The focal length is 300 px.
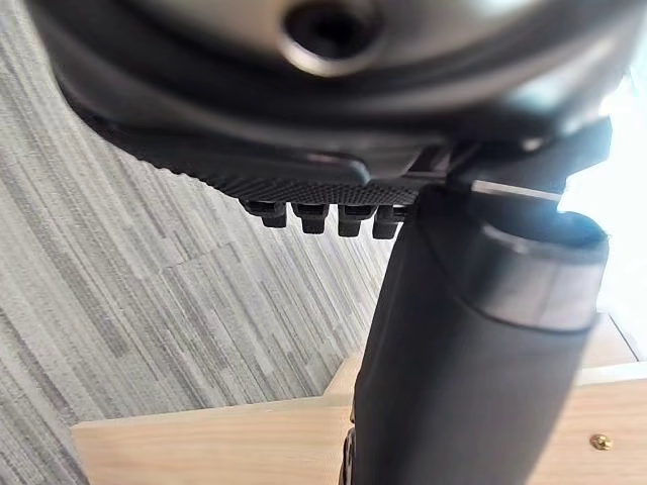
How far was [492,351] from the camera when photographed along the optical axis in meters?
0.047

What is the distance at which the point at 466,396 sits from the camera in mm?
48

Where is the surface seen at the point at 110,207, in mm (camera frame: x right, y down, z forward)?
(-508, -116, 682)

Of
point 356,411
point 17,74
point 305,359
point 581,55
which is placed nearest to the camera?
point 581,55

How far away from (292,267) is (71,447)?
747 mm

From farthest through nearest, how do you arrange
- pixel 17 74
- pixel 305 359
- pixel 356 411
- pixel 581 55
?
pixel 305 359 > pixel 17 74 > pixel 356 411 > pixel 581 55

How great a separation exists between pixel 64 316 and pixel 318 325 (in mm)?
756

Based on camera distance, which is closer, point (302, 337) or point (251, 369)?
point (251, 369)

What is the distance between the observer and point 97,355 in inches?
23.15

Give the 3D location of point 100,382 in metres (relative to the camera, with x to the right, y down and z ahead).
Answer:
(-0.452, 0.239, 0.578)

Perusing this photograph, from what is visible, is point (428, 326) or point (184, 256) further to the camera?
point (184, 256)

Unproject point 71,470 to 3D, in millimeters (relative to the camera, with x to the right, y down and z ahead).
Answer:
(-453, 365, 505)

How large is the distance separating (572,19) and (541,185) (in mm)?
24

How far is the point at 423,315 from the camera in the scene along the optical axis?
5.1 centimetres

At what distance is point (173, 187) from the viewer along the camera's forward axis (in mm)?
825

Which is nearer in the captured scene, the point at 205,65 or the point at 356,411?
the point at 205,65

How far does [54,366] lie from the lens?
0.529 m

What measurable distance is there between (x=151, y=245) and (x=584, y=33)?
33.31 inches

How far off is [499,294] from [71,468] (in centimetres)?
75.3

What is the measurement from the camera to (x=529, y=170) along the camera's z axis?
2.04 inches

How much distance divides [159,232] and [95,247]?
143 millimetres

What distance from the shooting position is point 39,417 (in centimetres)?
49.4

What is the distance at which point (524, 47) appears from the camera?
38 millimetres
